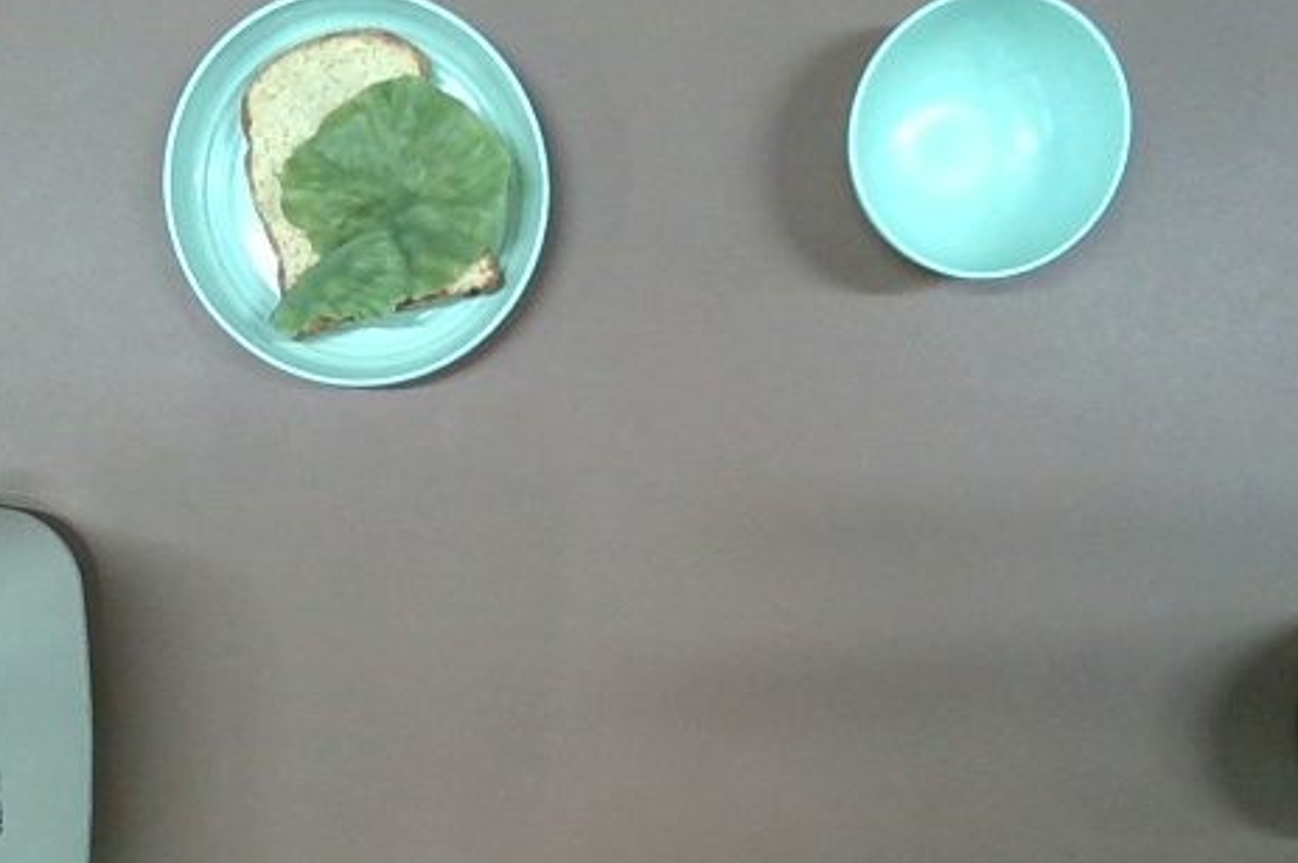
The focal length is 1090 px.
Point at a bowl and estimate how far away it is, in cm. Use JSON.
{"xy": [988, 116], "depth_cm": 55.7}
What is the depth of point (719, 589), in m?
0.616
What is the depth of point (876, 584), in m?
0.614
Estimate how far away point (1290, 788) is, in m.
0.631
